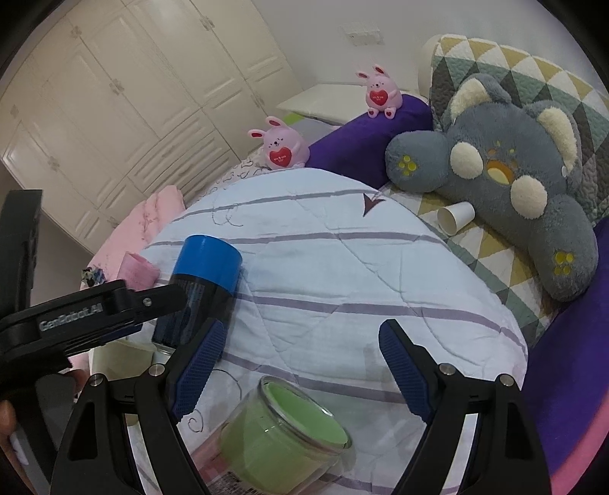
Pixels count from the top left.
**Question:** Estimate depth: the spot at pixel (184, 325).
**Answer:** About 16.2 cm.

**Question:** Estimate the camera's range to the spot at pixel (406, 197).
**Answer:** About 62.0 cm.

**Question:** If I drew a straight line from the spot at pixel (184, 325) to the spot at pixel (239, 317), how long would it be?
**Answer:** About 5.5 cm.

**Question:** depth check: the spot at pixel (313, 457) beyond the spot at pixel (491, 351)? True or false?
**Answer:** False.

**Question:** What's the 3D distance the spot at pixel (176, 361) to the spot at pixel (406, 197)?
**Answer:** About 67.2 cm.

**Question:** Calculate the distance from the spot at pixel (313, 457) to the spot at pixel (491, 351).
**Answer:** About 13.0 cm.

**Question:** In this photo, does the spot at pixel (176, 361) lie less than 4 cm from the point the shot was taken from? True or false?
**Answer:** False.

